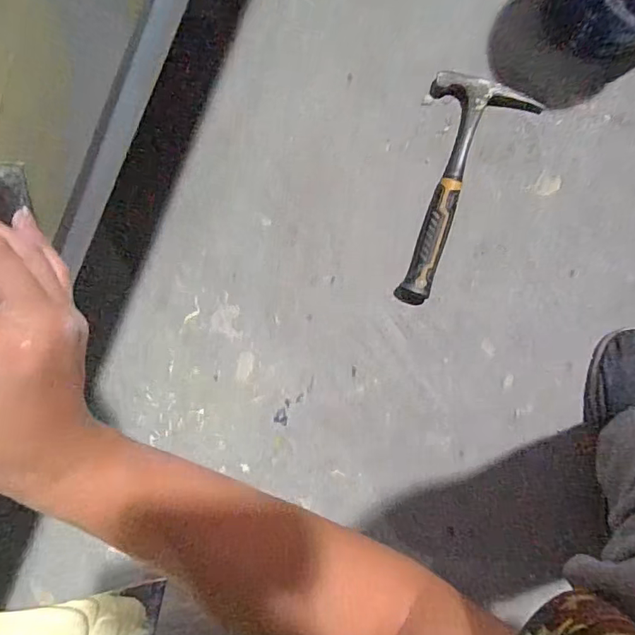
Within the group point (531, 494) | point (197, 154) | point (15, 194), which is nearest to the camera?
point (15, 194)

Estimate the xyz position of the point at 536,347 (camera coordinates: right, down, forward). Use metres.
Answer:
(0.266, 0.036, 0.611)

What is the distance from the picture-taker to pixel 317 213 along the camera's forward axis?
2.146ft

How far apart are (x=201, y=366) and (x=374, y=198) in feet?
1.03

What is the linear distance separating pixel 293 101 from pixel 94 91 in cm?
34.6

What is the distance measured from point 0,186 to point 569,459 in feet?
2.02

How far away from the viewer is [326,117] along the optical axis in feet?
2.13

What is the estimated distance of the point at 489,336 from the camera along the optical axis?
0.62 m

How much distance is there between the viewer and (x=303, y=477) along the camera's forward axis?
64.8 centimetres

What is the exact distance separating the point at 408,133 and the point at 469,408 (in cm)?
35.1

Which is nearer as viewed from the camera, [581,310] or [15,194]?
[15,194]

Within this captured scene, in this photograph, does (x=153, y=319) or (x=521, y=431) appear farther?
(x=153, y=319)

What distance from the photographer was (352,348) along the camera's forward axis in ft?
2.10

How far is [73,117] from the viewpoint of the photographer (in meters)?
0.34

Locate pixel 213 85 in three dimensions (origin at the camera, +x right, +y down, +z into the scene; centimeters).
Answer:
(-13.8, -30.8, 66.9)

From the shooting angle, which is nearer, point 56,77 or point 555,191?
point 56,77

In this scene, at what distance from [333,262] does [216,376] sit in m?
0.22

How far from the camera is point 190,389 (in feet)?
2.21

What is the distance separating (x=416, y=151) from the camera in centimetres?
63.0

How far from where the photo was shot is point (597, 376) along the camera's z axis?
0.58 m

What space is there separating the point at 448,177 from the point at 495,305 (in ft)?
0.55

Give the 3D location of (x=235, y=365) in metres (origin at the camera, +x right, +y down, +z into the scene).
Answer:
(-0.108, 0.063, 0.663)

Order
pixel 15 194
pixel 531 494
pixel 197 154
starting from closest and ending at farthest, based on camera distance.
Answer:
pixel 15 194 → pixel 531 494 → pixel 197 154
